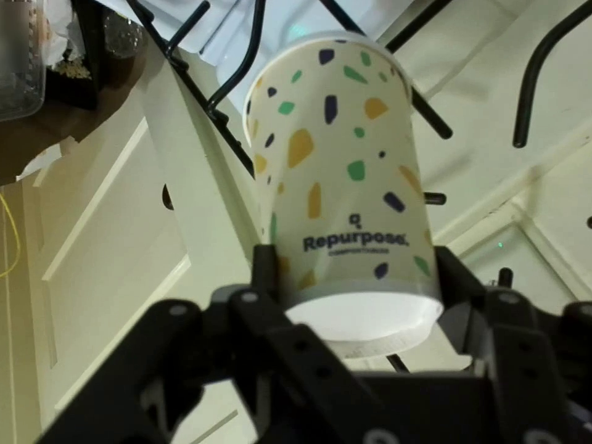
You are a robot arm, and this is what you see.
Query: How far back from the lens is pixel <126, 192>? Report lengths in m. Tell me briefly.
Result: 1.040 metres from the camera.
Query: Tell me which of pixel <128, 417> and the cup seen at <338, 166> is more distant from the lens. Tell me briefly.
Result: The cup seen at <338, 166> is the farther one.
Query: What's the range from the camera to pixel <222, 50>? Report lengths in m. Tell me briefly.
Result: I'd say 0.470 metres.
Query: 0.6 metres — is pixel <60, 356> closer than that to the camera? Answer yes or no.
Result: No
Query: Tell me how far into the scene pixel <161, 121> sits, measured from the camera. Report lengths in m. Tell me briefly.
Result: About 0.667 metres.
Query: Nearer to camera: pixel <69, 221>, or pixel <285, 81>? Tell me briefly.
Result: Pixel <285, 81> is in front.
